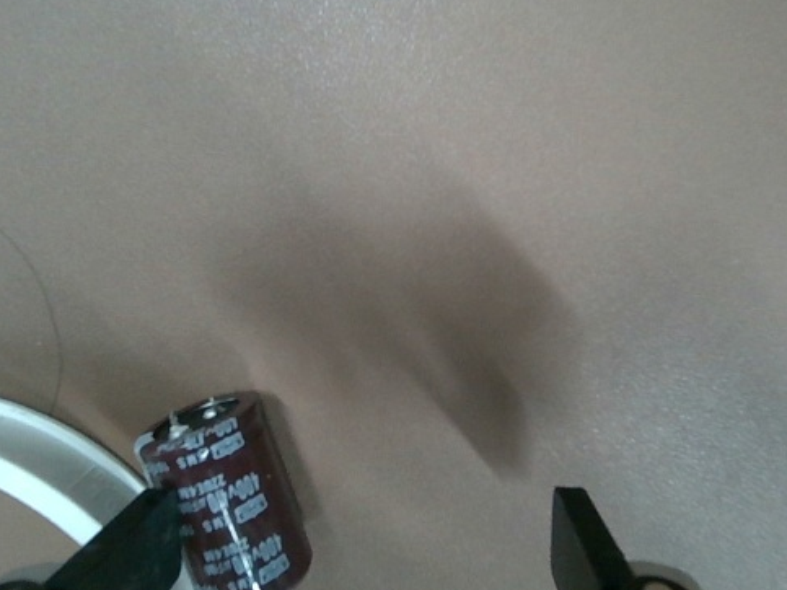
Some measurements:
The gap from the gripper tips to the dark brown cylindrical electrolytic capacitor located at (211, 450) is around 2 inches.
